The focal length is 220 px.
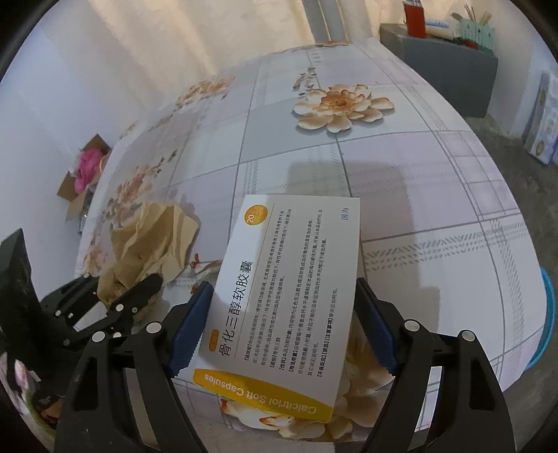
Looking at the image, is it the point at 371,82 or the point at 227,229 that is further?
the point at 371,82

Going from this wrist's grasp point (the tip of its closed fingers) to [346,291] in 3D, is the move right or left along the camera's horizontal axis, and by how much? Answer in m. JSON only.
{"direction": "right", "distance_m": 0.027}

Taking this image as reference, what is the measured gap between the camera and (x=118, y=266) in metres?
0.136

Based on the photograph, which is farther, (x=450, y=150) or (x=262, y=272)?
(x=450, y=150)

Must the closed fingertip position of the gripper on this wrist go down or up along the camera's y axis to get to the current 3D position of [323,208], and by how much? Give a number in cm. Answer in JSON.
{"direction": "up", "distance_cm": 4.8}

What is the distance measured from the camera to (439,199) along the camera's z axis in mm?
123

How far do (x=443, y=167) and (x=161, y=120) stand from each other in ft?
1.540

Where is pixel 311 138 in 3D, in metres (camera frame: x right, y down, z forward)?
(0.025, -0.084, 0.184)

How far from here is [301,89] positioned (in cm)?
23.0

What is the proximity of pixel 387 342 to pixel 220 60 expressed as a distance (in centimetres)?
108.0

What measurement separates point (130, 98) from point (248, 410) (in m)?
1.368

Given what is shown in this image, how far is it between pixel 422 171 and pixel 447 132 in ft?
0.223

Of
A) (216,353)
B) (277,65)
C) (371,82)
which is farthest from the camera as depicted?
(277,65)

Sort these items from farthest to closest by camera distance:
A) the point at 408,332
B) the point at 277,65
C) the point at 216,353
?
the point at 277,65, the point at 216,353, the point at 408,332

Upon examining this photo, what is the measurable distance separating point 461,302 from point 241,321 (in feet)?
0.418

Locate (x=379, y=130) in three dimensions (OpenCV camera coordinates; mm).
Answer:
(87, -89, 166)

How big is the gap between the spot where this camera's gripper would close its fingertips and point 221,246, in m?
0.062

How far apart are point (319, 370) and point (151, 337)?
7.1 centimetres

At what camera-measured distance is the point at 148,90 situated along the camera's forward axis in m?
0.779

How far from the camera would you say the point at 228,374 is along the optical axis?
0.270 feet

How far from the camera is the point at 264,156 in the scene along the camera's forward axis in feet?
0.627

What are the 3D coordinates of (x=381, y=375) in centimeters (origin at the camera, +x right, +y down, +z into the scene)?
(5.4, 8.1, 8.9)

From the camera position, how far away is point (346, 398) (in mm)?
89

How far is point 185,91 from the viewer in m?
0.390

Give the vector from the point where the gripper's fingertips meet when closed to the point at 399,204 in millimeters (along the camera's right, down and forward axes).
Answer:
(78, -54, 2)

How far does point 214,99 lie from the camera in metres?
0.298

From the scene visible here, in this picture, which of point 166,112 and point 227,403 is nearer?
point 227,403
